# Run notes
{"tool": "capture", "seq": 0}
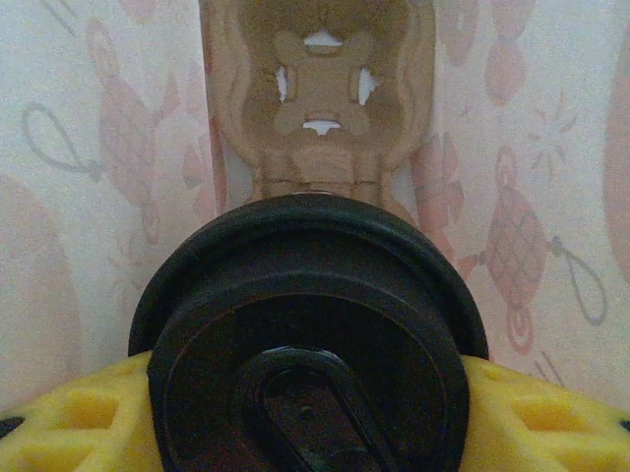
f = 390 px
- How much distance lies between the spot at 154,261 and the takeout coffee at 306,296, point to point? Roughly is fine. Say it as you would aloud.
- Eight centimetres.
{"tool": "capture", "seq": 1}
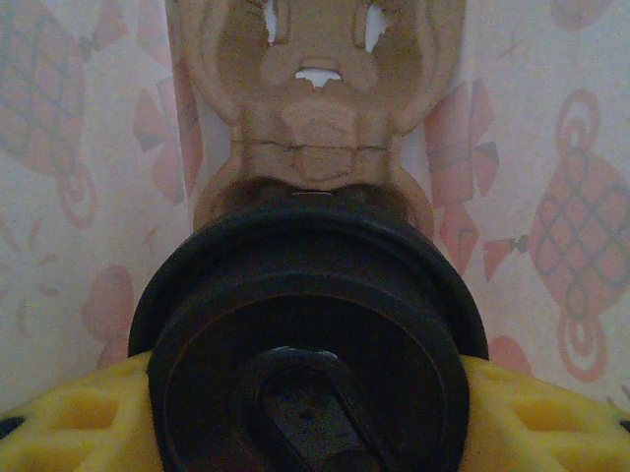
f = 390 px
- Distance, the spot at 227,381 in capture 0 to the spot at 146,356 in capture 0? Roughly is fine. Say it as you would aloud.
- Two centimetres.
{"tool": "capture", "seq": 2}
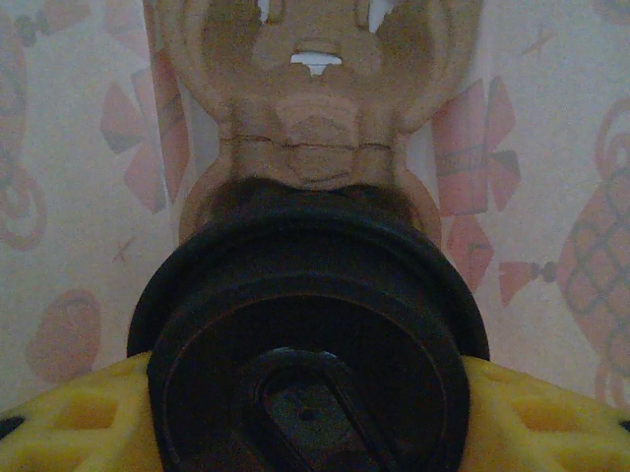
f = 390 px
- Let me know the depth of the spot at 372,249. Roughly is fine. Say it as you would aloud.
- Eight centimetres.
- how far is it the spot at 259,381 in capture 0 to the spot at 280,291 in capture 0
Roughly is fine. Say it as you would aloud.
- Two centimetres.
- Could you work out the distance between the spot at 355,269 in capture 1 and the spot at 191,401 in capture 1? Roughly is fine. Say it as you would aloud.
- Four centimetres.
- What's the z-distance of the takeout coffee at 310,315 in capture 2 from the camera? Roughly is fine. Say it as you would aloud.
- Seven centimetres.
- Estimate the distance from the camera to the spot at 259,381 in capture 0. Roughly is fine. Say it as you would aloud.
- Eight centimetres.
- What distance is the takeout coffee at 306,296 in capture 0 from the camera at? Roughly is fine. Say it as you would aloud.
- Seven centimetres.
